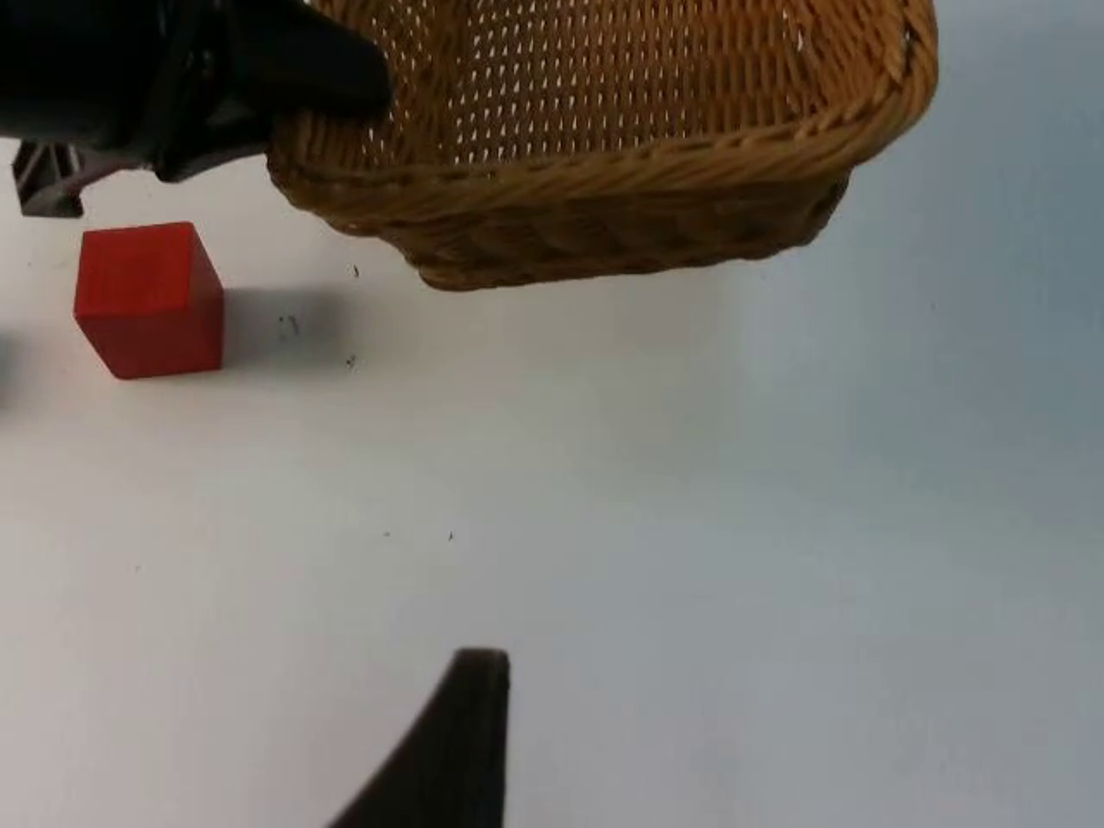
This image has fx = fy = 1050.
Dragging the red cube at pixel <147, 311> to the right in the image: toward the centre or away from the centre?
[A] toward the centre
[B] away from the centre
[A] toward the centre
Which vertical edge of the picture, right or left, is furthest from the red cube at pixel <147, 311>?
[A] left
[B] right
[B] right
